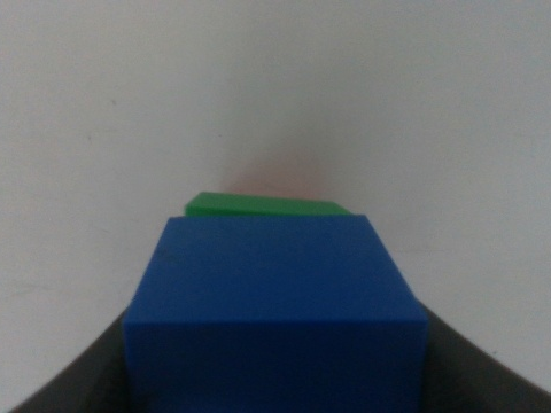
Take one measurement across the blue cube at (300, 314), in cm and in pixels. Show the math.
Physical size ~ 5.9 cm
Edges: (125, 314), (425, 314)
Size in pixels = 425 - 125 = 300 px
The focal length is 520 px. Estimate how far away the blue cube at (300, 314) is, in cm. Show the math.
Depth = focal length * physical size / size in pixels = 520 * 5.9 / 300 = 10.2 cm
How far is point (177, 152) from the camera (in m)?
0.24
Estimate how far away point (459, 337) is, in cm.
9.6
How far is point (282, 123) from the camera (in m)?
0.25
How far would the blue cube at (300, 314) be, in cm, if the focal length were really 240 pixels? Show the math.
Depth = focal length * physical size / size in pixels = 240 * 5.9 / 300 = 4.7 cm
